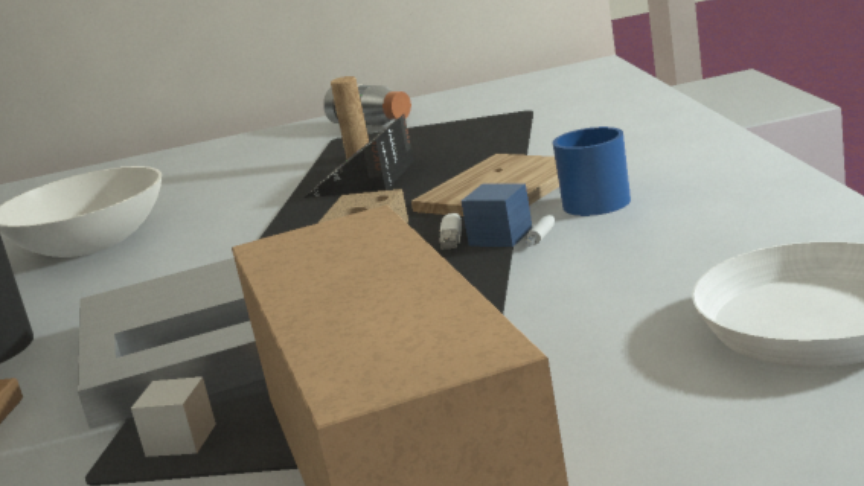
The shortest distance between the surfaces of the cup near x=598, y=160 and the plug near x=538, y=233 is 2.3 centimeters.
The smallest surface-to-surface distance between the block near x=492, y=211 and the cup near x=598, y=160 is 3.7 centimeters.
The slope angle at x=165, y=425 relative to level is 90 deg.
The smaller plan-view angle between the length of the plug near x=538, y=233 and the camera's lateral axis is 65 deg.
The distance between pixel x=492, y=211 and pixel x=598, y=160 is 9.0 centimeters.
